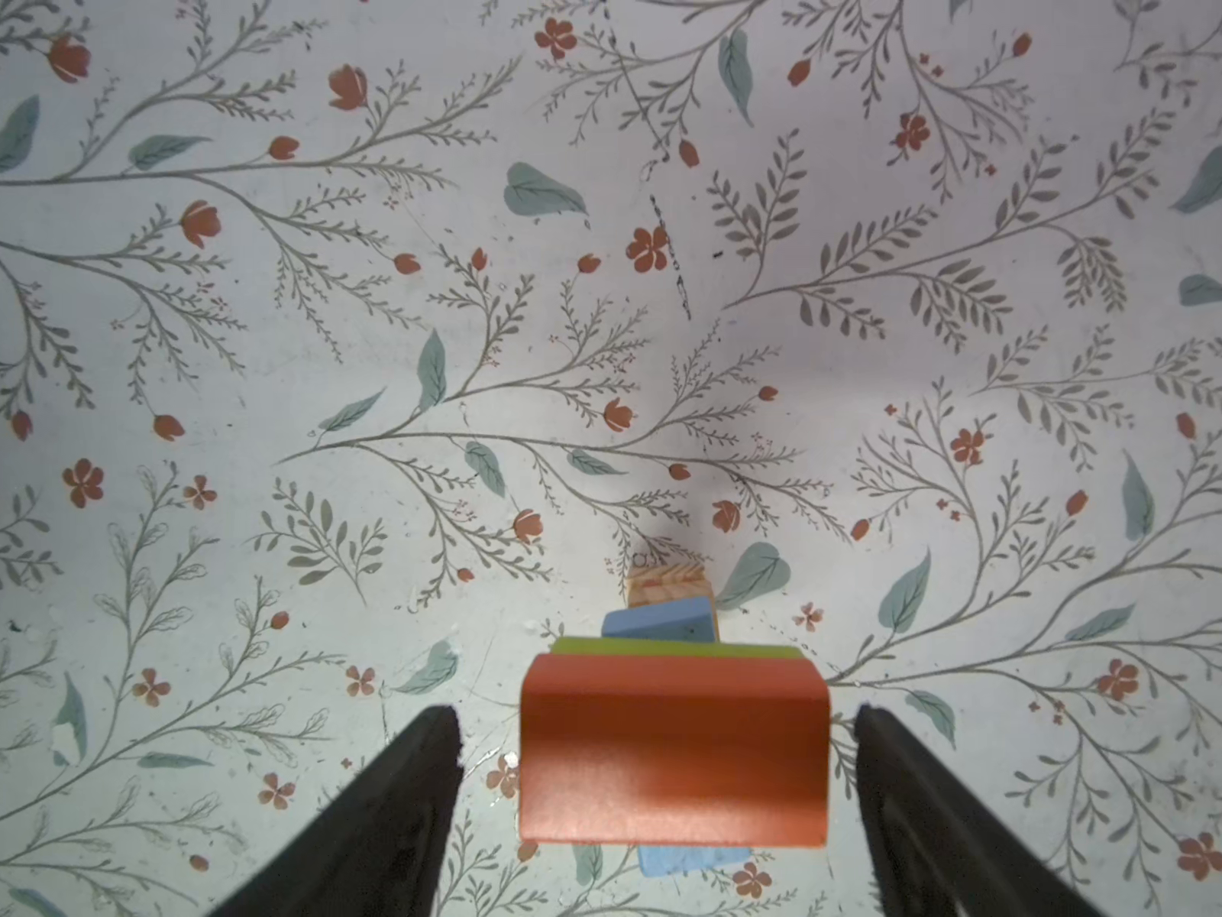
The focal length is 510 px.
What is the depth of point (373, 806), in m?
0.069
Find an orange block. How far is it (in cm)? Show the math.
Pixel: (670, 750)
Endpoints: (521, 748), (828, 753)
Size in pixels = sqrt((828 - 521)^2 + (753 - 748)^2) = 307 px
Physical size: about 5.8 cm
Depth = focal length * physical size / size in pixels = 510 * 5.8 / 307 = 9.6 cm
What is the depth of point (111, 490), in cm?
19.9
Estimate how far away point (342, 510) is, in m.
0.200
